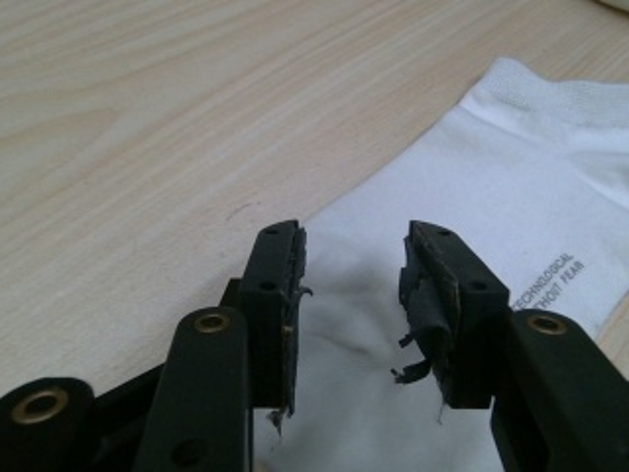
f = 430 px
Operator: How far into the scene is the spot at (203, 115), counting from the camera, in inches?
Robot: Around 6.0 inches
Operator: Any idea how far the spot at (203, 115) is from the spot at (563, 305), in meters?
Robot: Around 0.132 meters
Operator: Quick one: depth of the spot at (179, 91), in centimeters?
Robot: Around 15.6 centimeters
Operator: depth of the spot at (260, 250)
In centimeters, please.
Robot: Around 8.6 centimeters
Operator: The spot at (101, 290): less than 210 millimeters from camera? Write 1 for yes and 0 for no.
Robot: 1
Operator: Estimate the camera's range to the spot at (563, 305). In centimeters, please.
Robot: Around 12.5 centimeters
